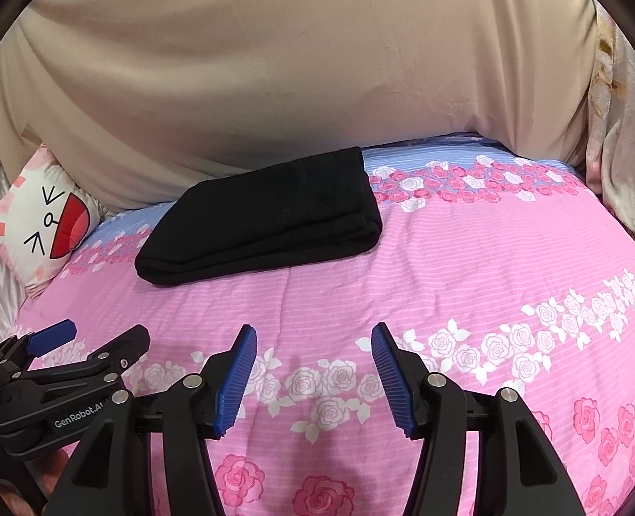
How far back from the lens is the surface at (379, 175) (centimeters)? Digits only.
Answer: 38.7
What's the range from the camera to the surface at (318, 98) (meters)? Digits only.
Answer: 0.336
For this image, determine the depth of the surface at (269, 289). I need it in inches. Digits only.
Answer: 9.9
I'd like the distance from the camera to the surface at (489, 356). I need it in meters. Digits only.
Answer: 0.148
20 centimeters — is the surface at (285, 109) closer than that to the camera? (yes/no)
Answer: No
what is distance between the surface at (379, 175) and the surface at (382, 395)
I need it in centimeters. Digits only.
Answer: 32.8
